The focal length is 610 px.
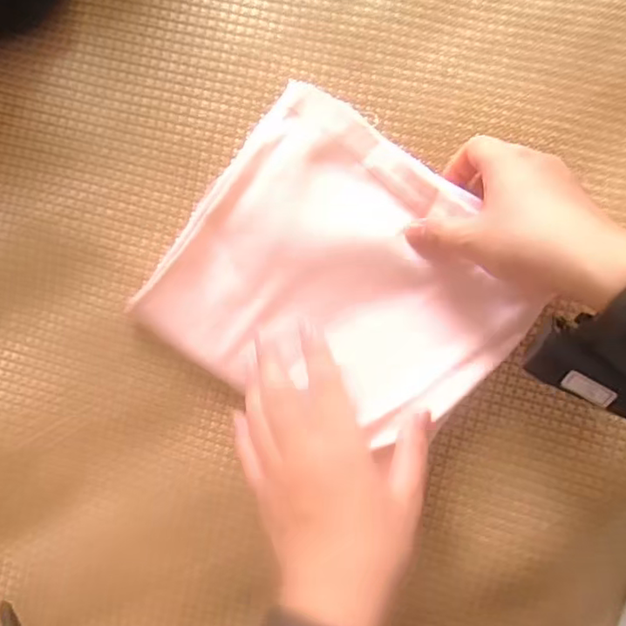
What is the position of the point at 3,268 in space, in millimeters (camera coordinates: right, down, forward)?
(-207, -29, 405)

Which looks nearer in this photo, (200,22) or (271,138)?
(271,138)

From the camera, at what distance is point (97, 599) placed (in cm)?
40.4

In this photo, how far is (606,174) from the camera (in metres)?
0.371

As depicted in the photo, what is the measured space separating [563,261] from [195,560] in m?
0.291

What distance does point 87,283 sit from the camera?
400 millimetres

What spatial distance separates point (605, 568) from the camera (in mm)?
379

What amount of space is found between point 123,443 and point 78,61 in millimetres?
257

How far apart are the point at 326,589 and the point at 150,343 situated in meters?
0.191

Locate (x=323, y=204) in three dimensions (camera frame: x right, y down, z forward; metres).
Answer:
(0.006, -0.064, 0.359)

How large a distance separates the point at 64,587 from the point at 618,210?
1.416 ft

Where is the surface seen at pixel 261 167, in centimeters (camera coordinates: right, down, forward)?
(-3.1, -8.6, 36.0)

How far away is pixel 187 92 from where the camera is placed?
39.9 cm

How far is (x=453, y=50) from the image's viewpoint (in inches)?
14.87

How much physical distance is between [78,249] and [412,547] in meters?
0.277

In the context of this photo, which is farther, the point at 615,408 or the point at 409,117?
the point at 409,117

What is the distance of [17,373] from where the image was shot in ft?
1.343

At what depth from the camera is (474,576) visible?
375mm

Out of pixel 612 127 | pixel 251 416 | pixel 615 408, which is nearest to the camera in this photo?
pixel 615 408

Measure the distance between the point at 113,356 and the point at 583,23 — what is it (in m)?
0.363

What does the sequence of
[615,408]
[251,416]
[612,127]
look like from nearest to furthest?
1. [615,408]
2. [251,416]
3. [612,127]

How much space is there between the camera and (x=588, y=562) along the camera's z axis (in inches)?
14.67
